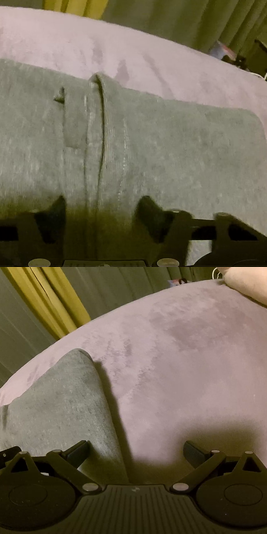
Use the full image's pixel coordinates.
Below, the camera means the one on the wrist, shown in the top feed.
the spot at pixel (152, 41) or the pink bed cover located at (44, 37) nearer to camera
The pink bed cover located at (44, 37).
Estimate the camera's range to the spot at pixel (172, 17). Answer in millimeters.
1033 millimeters.
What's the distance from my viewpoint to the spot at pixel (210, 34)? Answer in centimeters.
112.0 centimeters.
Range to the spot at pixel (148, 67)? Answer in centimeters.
28.3 centimeters.
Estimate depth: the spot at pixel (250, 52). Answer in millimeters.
1227 millimeters.
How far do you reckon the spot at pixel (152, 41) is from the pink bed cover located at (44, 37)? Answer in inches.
7.4 inches.
